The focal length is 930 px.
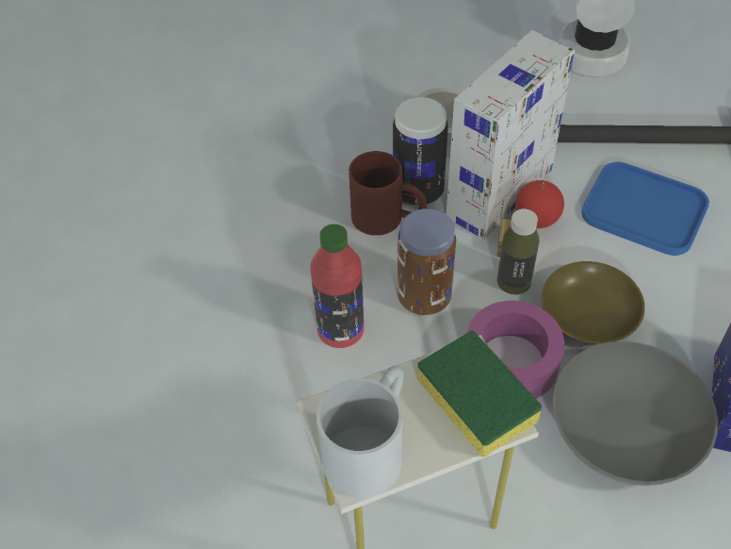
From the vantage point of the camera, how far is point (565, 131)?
1.319m

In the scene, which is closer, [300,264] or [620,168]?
[300,264]

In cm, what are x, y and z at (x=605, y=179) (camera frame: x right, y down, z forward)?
(33.1, -13.1, 128.9)

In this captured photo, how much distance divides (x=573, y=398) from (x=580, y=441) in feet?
0.173

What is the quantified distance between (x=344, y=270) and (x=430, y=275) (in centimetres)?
11.8

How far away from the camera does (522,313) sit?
1100 mm

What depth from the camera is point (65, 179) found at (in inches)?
51.83

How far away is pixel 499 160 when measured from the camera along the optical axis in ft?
3.706

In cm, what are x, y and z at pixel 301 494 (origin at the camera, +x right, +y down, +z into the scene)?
(-6.9, 24.0, 101.8)

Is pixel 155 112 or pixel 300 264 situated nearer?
pixel 300 264

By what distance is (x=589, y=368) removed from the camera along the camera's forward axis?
1080mm

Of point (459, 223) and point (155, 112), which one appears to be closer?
point (459, 223)

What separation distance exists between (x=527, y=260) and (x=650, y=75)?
47.7 cm

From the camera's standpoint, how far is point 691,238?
47.74 inches

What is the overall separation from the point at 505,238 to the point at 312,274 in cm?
24.3

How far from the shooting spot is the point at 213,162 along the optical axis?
4.365 feet

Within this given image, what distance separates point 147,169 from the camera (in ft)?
4.348

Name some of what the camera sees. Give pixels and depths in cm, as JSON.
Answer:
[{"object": "mug", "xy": [362, 428], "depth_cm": 82.3}, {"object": "tray", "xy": [645, 207], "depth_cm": 125.6}, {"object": "box", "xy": [506, 131], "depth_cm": 109.8}, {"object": "bowl", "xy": [593, 302], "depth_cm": 116.1}]
